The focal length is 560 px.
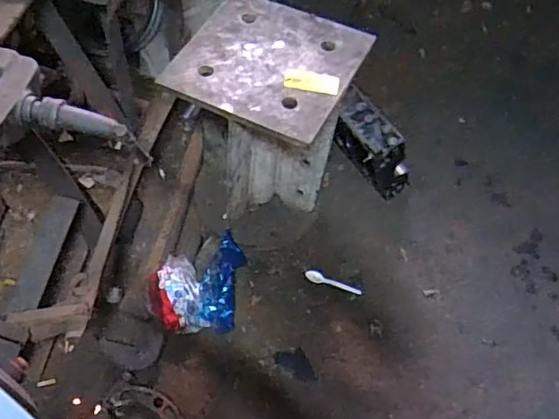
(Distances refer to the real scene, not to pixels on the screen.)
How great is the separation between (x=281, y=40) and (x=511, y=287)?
873 millimetres

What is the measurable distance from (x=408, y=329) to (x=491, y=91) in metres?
0.99

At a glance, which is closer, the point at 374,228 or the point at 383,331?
the point at 383,331

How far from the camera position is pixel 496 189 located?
1719mm

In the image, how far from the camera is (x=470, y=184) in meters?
1.73

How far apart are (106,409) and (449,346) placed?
0.84 m

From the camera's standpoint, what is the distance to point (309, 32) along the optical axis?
1.31 meters

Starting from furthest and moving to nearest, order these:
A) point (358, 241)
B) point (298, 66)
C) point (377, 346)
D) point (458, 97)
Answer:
point (458, 97)
point (358, 241)
point (377, 346)
point (298, 66)

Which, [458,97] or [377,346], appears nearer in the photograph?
[377,346]

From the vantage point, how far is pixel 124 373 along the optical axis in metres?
1.32

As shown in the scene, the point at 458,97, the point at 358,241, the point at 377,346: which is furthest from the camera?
the point at 458,97

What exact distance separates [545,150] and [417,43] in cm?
57.1

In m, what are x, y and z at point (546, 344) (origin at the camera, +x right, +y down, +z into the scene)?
(0.660, 0.338, 1.454)

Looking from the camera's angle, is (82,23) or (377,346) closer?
(82,23)

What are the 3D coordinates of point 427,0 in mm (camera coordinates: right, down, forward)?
(504, -723, 2012)

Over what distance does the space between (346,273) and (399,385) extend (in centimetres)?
31.9

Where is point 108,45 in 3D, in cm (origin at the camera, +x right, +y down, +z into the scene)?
(-41.5, -39.8, 132.4)

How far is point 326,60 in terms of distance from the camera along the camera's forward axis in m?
1.24

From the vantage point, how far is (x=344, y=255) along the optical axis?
154.9cm

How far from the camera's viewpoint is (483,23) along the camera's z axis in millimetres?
2238

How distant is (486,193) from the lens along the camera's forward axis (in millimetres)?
1703

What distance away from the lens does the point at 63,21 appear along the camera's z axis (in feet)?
4.13

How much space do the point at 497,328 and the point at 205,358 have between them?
737 mm
